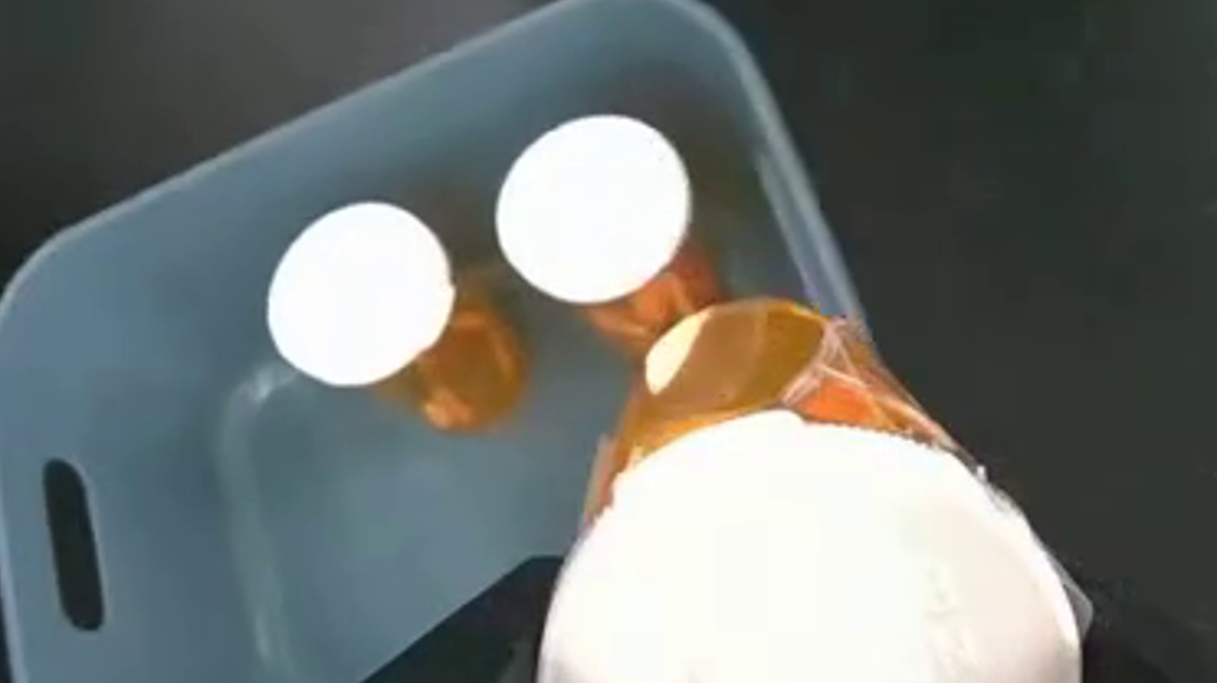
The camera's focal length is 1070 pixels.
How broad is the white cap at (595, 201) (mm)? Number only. 45
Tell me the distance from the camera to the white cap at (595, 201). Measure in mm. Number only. 244
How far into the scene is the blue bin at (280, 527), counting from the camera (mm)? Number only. 316
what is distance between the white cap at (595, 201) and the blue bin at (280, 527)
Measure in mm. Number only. 149
